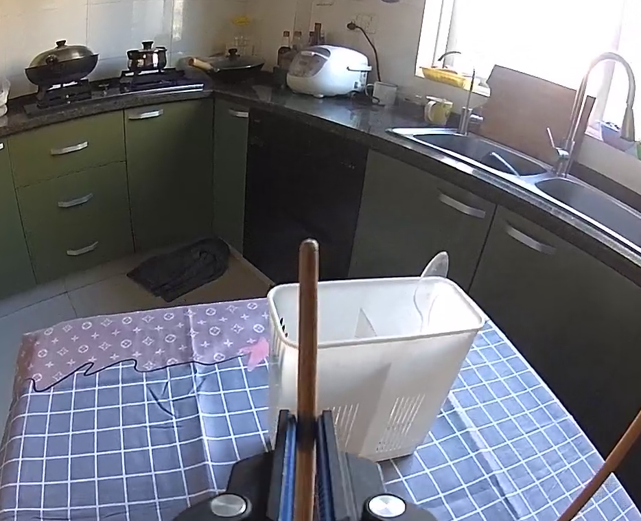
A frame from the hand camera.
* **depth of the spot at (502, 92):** 129 centimetres
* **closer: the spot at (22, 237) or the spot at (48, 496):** the spot at (48, 496)
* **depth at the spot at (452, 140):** 127 centimetres
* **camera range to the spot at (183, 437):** 34 centimetres
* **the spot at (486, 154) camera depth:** 117 centimetres
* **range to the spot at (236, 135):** 163 centimetres
